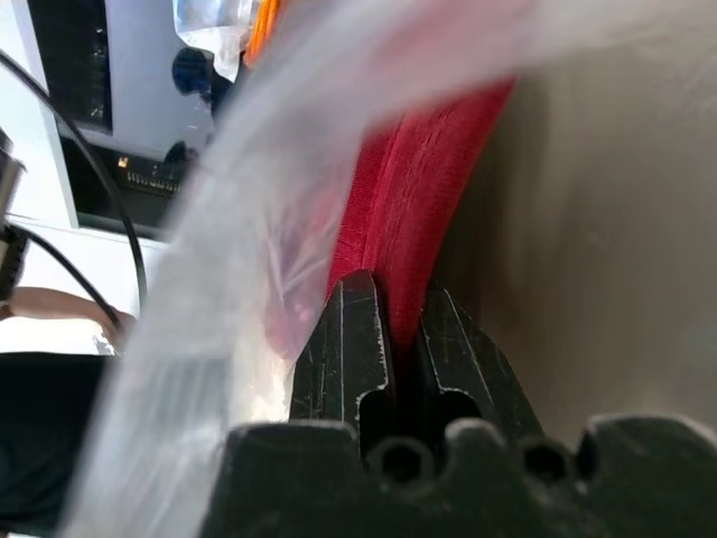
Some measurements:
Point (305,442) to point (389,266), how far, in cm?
~3.6 cm.

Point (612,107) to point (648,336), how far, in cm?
~4.9 cm.

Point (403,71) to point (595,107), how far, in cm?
~5.6 cm.

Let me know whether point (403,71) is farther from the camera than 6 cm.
Yes.

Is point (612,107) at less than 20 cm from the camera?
Yes.

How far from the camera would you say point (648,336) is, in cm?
~7.9 cm.

